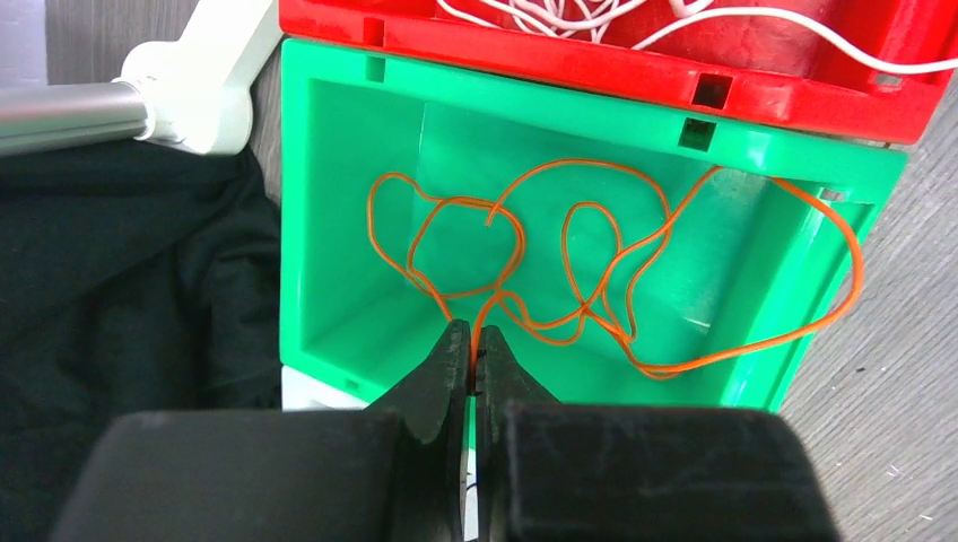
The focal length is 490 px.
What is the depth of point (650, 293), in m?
0.205
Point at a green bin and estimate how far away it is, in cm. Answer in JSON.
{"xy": [447, 124], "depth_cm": 21.6}
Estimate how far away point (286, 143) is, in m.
0.160
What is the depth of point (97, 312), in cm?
23.8
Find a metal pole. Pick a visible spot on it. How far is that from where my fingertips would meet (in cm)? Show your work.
Where the fingertips would meet: pixel (470, 332), depth ≈ 14.9 cm
Metal pole: pixel (61, 115), depth ≈ 18.7 cm
Forward = object depth − fingertip depth = 18.7 − 14.9 = 3.8 cm
Right of the fingertips ≈ -15.9 cm
Down from the fingertips ≈ -7.9 cm
Distance = √(forward² + right² + down²) = √(3.8² + (-15.9)² + (-7.9)²) = 18.2 cm
